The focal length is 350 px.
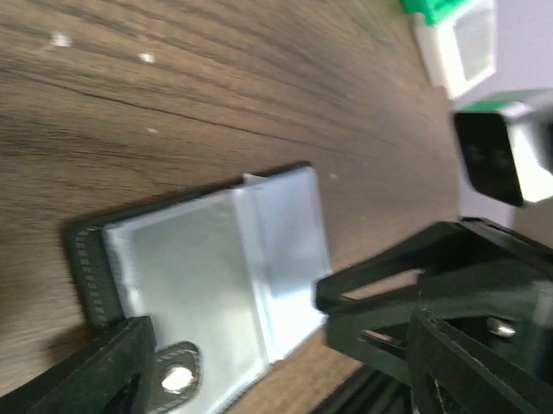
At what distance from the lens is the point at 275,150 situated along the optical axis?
0.209m

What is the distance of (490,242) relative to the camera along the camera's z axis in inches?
5.85

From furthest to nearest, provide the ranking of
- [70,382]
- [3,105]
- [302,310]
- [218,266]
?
1. [302,310]
2. [218,266]
3. [3,105]
4. [70,382]

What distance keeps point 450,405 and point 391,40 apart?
15.44 inches

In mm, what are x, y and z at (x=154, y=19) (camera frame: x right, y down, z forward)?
(-52, -80, 147)

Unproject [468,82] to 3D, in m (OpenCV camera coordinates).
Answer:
(0.263, -0.170, 0.470)

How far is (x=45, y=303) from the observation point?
11.0cm

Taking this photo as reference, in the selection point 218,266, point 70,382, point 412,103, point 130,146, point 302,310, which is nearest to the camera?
point 70,382

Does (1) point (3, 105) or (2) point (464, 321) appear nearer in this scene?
(1) point (3, 105)

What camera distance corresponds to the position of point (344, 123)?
0.924 feet

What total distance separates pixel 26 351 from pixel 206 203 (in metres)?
0.082

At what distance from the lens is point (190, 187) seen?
159 millimetres

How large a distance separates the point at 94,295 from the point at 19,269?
0.077ft

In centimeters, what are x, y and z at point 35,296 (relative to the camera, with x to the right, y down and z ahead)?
(-7.6, 2.8, 10.8)

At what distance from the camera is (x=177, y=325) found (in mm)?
139

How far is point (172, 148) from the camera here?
0.495ft

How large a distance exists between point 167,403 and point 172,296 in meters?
0.038

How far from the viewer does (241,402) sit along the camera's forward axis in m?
0.176

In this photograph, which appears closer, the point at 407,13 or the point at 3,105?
the point at 3,105

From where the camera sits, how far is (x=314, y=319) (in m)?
0.212

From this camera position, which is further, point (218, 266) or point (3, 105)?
point (218, 266)

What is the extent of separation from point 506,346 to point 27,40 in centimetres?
19.6

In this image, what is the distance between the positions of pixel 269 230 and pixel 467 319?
3.90 inches
